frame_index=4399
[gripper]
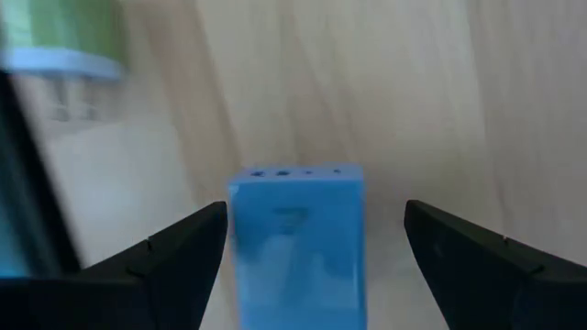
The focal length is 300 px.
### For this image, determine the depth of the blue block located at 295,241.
Measured from the camera, the blue block located at 295,241 is 9.6 cm away.

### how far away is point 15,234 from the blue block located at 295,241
The estimated distance from point 15,234 to the blue block located at 295,241 is 14.7 cm.

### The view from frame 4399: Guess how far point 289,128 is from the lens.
Relative to the camera, point 289,128 sits at a depth of 11.9 cm.

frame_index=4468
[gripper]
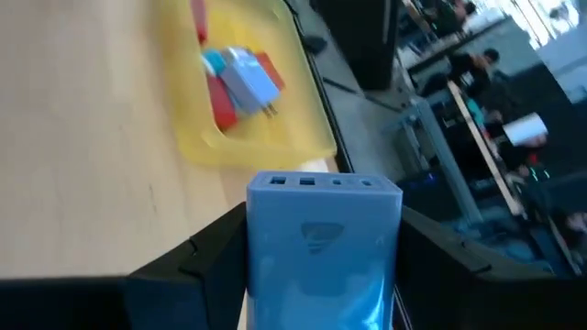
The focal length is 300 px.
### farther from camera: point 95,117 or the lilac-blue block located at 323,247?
Of point 95,117 and the lilac-blue block located at 323,247, the one farther from the camera is point 95,117.

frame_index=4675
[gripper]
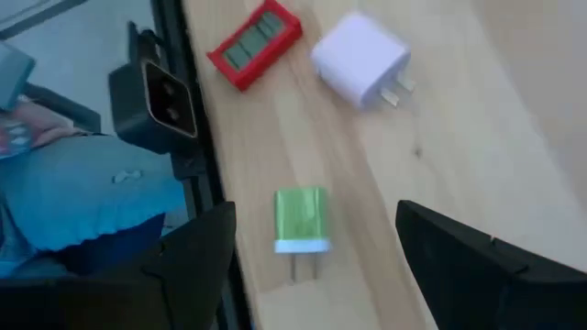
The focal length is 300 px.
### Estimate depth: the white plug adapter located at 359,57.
The depth of the white plug adapter located at 359,57 is 17.1 cm.

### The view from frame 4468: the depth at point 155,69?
The depth of point 155,69 is 30.4 cm.

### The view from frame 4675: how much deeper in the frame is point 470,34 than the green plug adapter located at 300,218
Relative to the camera, point 470,34 is deeper than the green plug adapter located at 300,218 by 2.5 cm.

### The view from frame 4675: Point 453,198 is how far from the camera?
The distance between the lens and point 453,198 is 16.9 cm.

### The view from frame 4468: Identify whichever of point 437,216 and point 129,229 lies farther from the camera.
As for point 437,216 and point 129,229, the farther away is point 437,216.

